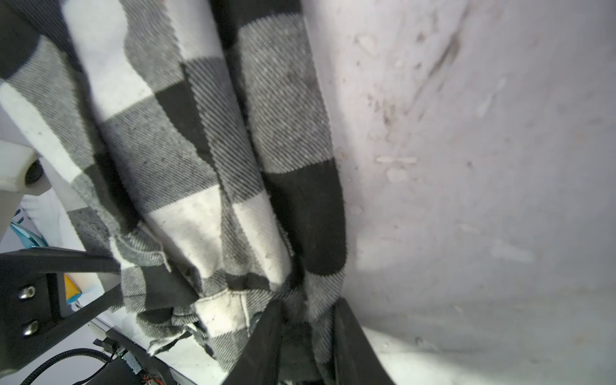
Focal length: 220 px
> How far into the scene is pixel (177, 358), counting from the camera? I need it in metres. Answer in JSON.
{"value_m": 0.255}
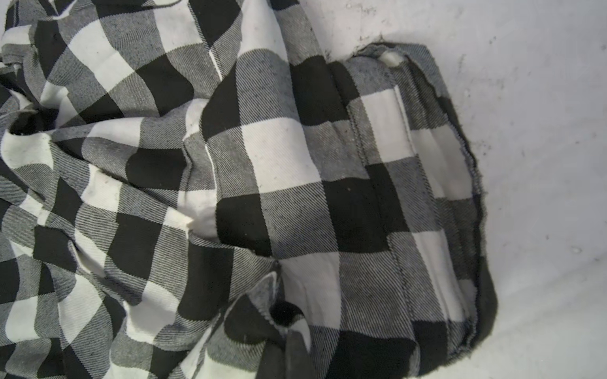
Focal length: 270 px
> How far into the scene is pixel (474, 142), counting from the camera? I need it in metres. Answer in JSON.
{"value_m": 0.159}
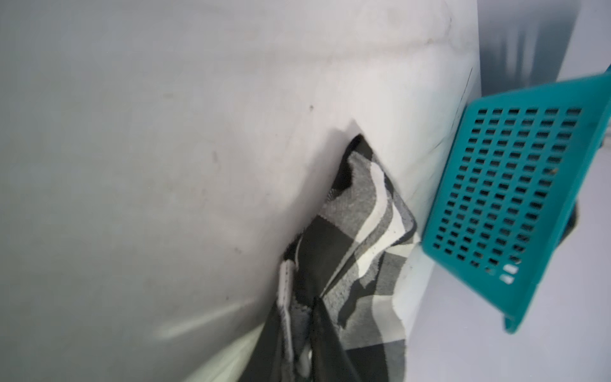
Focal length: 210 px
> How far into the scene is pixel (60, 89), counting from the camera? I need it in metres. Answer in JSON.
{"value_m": 0.037}
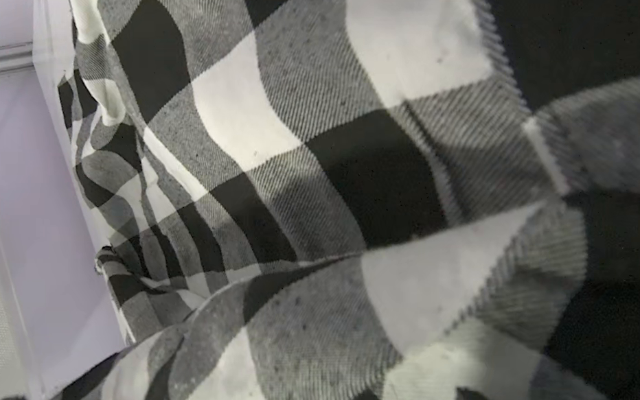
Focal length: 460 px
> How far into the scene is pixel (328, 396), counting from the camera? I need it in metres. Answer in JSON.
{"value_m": 0.098}
